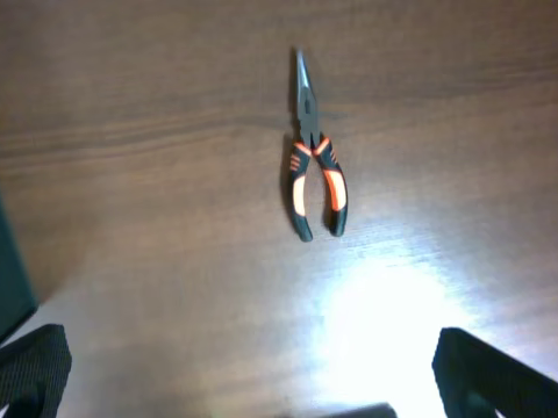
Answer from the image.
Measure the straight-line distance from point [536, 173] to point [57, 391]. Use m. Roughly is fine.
around 0.44 meters

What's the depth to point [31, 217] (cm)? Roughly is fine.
around 32 centimeters

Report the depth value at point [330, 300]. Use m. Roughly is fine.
around 0.38 meters

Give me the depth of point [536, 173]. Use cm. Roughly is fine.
around 39 centimeters

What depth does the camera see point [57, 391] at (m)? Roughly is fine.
around 0.09 meters

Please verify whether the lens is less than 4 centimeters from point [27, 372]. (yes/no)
no

